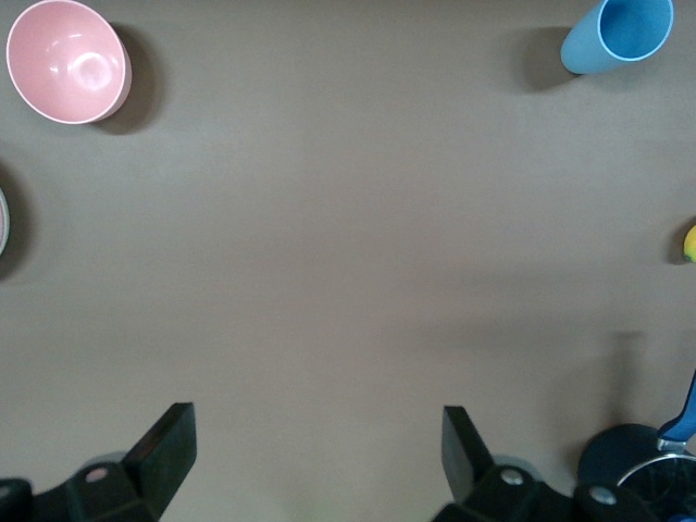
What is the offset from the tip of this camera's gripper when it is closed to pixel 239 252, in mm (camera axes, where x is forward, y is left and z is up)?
(415, 142, 73)

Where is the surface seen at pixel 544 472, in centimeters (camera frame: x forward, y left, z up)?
(64.1, -29.7, -32.2)

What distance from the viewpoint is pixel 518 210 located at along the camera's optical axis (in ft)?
1.88

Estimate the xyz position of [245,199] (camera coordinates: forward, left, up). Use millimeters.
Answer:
(566, 142, 85)

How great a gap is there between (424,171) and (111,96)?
41.4 centimetres

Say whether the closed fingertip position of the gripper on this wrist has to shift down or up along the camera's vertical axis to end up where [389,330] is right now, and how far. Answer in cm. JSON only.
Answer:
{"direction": "down", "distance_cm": 3.6}

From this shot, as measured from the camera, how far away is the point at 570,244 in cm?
58.1

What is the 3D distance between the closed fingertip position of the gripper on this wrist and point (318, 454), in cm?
52.5

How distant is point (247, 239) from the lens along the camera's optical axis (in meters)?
0.58

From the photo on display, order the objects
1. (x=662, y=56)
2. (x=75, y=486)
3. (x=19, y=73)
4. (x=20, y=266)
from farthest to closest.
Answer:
(x=20, y=266) → (x=662, y=56) → (x=19, y=73) → (x=75, y=486)

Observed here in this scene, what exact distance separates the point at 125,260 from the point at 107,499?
0.55 m

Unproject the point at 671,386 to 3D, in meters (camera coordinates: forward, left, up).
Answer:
(0.618, -0.476, -0.184)

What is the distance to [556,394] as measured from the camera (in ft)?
2.03

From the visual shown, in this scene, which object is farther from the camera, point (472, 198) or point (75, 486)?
point (472, 198)

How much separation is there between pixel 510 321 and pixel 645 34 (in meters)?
0.38

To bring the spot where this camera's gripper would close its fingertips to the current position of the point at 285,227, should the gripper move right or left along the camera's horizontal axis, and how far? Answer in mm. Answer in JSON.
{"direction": "left", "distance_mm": 78}

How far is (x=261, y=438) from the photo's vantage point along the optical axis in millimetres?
630

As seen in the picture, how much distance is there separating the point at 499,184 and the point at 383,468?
45.2cm

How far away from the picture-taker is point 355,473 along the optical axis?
64.0 centimetres

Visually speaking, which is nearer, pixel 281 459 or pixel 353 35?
pixel 353 35

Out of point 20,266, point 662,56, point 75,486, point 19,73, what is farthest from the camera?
point 20,266

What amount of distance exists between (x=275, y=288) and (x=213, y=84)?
281 millimetres

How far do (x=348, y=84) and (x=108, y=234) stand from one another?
1.260 ft

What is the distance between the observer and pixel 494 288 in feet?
1.94

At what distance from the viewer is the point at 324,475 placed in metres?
0.64

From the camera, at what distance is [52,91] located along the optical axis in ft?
1.71

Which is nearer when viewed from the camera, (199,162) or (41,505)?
(41,505)
